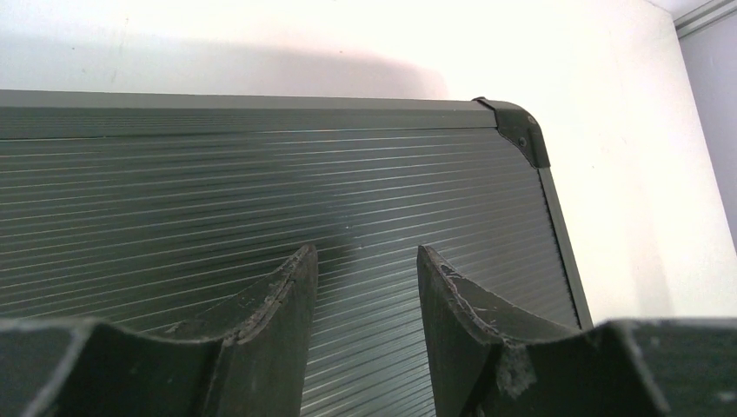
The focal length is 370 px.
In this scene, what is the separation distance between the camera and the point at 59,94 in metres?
0.131

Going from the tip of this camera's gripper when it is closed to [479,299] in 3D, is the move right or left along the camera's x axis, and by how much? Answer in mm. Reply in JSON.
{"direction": "right", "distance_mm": 28}

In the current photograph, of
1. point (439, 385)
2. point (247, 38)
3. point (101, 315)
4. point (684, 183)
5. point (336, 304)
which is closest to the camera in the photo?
point (439, 385)

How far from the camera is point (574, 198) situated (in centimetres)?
40.6

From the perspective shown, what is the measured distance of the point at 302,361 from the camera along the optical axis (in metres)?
0.109

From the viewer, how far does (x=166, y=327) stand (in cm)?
13.2

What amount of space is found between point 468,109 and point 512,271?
98 millimetres

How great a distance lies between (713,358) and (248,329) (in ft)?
0.213

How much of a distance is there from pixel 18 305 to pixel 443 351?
13.0 cm

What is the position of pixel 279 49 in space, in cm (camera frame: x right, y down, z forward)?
(-6.7, -11.8, 27.4)

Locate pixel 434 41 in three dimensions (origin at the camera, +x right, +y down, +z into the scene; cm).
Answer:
(6.2, -16.1, 35.4)

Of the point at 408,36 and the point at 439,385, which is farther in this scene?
the point at 408,36

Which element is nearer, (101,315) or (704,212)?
(101,315)

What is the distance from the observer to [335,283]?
163 mm

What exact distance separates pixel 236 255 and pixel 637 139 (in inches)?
22.02

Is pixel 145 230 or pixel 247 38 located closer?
pixel 145 230

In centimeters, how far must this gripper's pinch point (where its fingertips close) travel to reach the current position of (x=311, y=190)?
4.0

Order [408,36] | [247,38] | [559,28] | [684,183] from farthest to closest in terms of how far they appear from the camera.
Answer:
1. [684,183]
2. [559,28]
3. [408,36]
4. [247,38]

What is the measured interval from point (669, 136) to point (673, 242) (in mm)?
171

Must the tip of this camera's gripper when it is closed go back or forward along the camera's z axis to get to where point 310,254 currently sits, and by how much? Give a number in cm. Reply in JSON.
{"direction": "back", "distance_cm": 1.8}

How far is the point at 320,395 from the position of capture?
0.148m

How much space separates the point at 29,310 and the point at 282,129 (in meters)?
0.109

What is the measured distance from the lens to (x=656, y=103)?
0.555m

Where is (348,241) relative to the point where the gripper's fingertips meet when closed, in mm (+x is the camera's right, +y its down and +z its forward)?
(-8, -4, 21)

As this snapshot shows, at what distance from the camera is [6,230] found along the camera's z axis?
0.386ft

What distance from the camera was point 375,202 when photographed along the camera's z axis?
0.592 ft

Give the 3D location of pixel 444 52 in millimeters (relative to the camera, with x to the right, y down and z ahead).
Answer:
(71, -151, 357)
